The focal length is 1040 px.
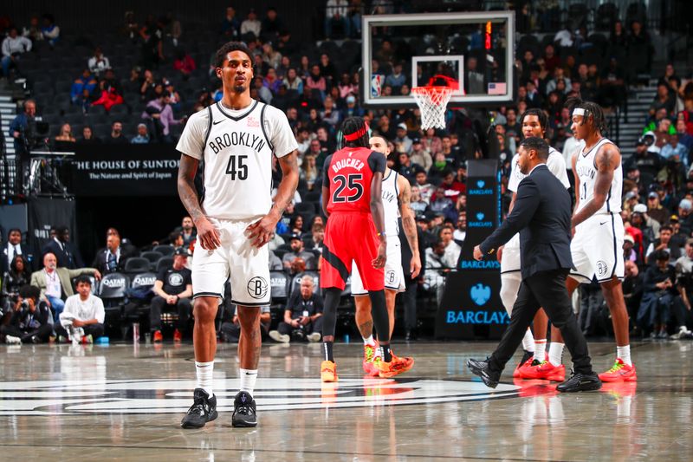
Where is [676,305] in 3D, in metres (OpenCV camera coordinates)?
(4.56, 1.03, 14.35)

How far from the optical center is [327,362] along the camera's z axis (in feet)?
28.0

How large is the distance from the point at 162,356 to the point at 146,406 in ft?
16.8

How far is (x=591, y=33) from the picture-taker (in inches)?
982

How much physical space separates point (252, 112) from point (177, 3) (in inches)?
920

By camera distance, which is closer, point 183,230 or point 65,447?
point 65,447

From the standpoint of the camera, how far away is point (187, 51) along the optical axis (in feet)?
83.8

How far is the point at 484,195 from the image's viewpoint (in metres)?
14.0

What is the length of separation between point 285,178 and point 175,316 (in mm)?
10157

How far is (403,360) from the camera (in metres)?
9.01

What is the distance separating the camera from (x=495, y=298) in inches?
555

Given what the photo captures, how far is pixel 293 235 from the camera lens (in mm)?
17766

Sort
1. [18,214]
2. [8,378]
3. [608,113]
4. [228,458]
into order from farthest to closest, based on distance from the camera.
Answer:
[608,113] → [18,214] → [8,378] → [228,458]

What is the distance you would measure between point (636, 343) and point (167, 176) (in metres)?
10.2

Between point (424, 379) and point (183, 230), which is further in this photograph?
point (183, 230)

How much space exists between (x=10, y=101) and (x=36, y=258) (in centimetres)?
757

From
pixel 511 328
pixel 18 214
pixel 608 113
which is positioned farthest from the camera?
pixel 608 113

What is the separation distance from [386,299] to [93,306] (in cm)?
733

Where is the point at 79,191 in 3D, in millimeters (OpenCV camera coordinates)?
(-5152, -768, 20047)

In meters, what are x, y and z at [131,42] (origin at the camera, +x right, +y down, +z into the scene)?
(-5.45, -4.76, 26.31)

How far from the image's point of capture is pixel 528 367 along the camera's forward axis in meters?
8.62

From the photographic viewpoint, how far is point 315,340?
48.3ft

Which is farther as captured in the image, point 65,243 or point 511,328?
point 65,243
